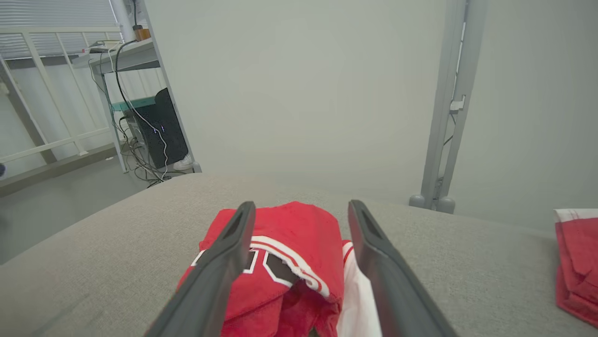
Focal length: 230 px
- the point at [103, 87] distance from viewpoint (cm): 126
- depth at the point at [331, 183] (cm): 76
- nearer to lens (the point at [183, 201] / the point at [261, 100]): point at [183, 201]
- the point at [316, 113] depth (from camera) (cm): 69
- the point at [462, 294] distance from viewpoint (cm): 22
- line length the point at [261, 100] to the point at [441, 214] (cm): 61
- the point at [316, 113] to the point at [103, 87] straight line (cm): 131
